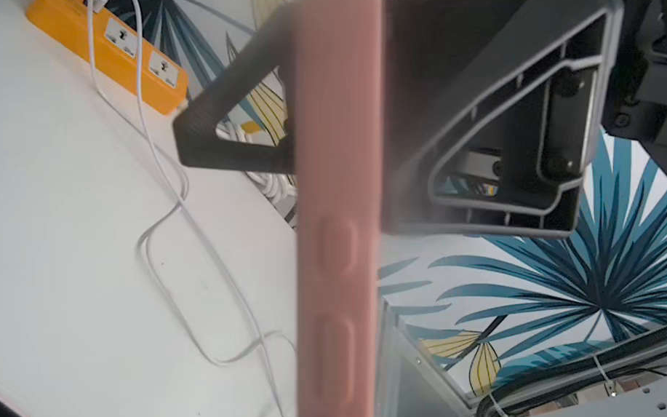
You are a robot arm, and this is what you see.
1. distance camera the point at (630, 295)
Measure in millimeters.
The distance between the lens and the point at (630, 295) is 675 mm.
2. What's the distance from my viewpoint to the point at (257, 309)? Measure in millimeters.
The point at (257, 309) appears at a camera distance of 521 mm.
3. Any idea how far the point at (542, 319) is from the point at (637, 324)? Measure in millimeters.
Measured in 3D, the distance from the point at (542, 319) to the point at (637, 324) is 127 mm.
